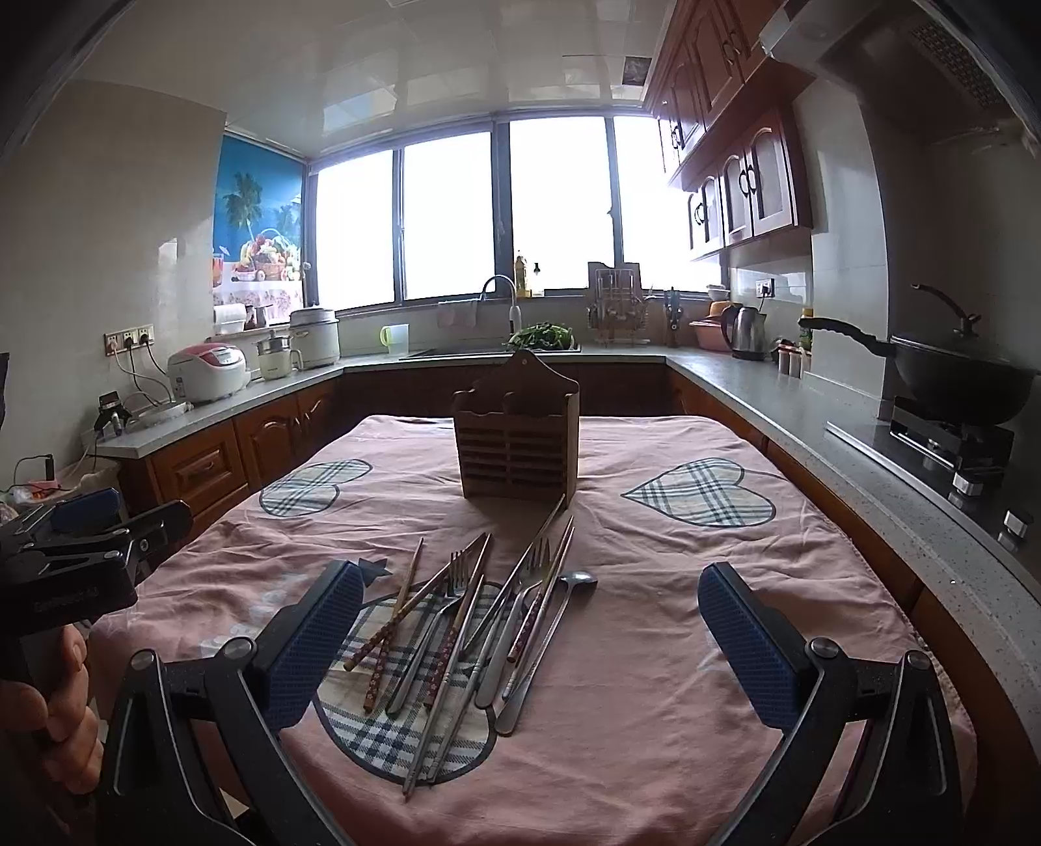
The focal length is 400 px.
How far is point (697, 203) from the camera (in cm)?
158.0
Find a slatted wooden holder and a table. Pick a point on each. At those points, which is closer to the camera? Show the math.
Slatted wooden holder: at (518, 442), depth ~ 47.7 cm
Table: at (684, 652), depth ~ 24.9 cm
Depths: 24.9 < 47.7
Closer to the camera: table
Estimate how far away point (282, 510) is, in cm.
47.4
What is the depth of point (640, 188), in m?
1.93
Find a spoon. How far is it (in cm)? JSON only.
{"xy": [576, 580], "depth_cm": 33.4}
